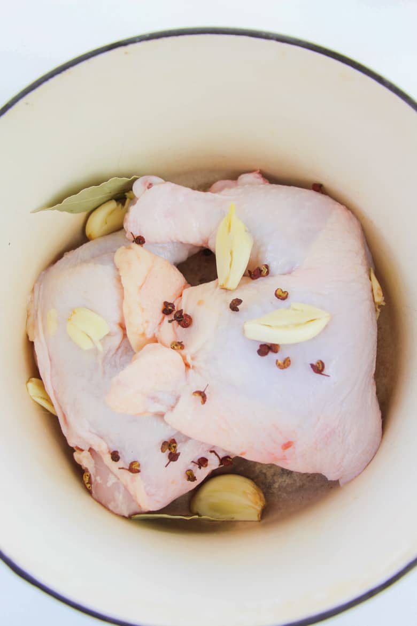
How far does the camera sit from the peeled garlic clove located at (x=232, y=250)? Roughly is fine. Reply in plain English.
Along the camera's viewing axis, the peeled garlic clove located at (x=232, y=250) is 40 centimetres out.
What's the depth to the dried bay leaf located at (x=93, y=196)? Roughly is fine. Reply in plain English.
The dried bay leaf located at (x=93, y=196) is at a depth of 42 centimetres.
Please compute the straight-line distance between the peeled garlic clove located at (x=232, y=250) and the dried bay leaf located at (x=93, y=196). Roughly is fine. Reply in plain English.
The distance of the peeled garlic clove located at (x=232, y=250) from the dried bay leaf located at (x=93, y=196) is about 7 centimetres.
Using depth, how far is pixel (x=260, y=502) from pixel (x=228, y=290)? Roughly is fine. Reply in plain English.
The segment joining pixel (x=260, y=502) and pixel (x=228, y=290) has a length of 11 centimetres.
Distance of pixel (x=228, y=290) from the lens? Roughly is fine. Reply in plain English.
The depth of pixel (x=228, y=290) is 41 centimetres.
